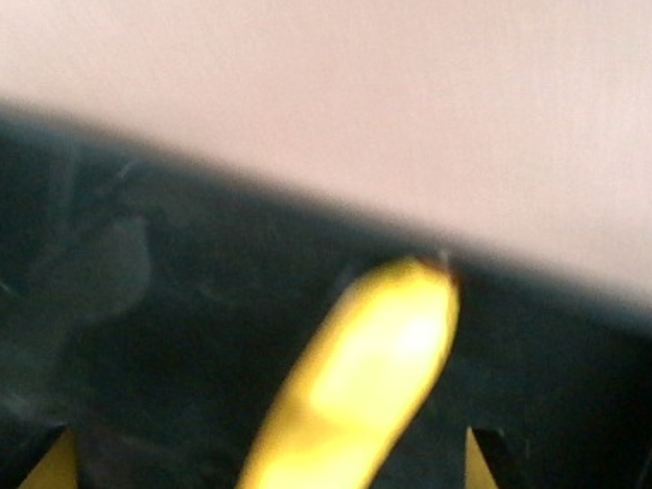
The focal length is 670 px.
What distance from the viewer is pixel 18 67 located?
229mm

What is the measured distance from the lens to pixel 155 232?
235mm

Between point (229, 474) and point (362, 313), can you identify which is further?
point (229, 474)

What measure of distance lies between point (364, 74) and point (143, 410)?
0.145 metres

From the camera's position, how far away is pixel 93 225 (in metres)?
0.235

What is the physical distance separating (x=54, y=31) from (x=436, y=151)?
14.0 cm

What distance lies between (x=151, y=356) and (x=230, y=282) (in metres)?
0.040

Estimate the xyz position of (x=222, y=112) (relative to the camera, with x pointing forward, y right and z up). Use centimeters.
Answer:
(23.0, -3.6, 4.6)

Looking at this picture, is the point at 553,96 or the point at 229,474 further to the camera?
the point at 229,474

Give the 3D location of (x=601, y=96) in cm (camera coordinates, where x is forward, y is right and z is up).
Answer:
(22.5, 9.3, 5.0)

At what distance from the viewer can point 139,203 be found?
0.233 m

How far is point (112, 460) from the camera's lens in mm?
250

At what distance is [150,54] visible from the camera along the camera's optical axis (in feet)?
0.745

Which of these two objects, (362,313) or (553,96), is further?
(553,96)

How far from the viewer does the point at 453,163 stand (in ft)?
0.755

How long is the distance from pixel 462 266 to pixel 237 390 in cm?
9.2

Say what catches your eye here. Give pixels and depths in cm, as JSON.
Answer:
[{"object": "banana", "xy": [333, 446], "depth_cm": 20.5}, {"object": "box floor", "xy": [102, 309], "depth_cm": 24.0}]

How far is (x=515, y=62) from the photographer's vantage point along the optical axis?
0.224 meters
